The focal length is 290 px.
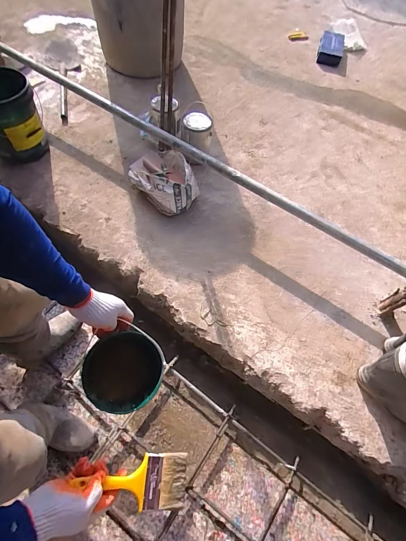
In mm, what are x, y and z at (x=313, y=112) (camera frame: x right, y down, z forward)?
(696, -994, 1848)

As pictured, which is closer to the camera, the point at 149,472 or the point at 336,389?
the point at 149,472

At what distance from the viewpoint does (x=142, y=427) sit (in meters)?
1.13

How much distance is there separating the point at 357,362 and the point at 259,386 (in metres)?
0.39

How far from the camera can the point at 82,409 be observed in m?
1.10

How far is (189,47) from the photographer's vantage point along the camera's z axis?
6.156 feet

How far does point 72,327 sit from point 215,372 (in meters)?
0.62

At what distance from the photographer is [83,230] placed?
4.230 feet

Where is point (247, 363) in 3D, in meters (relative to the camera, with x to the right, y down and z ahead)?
(0.170, 0.355, 1.103)

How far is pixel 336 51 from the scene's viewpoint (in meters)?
2.07

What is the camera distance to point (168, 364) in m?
1.19

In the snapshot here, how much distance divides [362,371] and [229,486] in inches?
24.94

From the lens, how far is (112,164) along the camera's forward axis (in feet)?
4.71

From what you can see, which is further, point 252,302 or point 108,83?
point 108,83

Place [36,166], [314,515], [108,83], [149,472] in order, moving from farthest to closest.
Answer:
[108,83] → [36,166] → [314,515] → [149,472]

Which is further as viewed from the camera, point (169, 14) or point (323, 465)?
point (323, 465)

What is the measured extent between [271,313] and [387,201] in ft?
3.17

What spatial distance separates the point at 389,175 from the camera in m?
1.66

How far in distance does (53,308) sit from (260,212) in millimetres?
1049

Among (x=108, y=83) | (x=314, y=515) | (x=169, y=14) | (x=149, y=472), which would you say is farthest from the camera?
(x=108, y=83)

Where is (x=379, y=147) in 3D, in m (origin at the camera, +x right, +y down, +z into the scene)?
(1.067, -0.747, 1.768)

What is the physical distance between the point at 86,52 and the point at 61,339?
5.420ft

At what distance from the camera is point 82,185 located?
1.37 m
